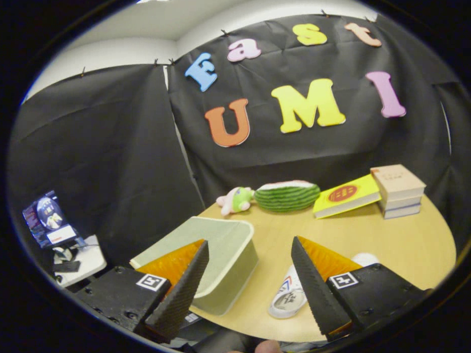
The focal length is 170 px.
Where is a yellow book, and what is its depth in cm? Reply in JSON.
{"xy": [345, 196], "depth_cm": 56.8}
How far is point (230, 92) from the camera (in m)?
0.960
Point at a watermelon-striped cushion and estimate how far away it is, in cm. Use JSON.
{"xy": [287, 195], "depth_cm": 66.6}
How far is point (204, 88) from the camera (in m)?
1.038
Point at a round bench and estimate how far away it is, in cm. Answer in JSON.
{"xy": [376, 233], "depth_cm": 38.7}
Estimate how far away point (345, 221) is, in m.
0.517
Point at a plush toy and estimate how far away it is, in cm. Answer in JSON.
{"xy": [236, 199], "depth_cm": 79.3}
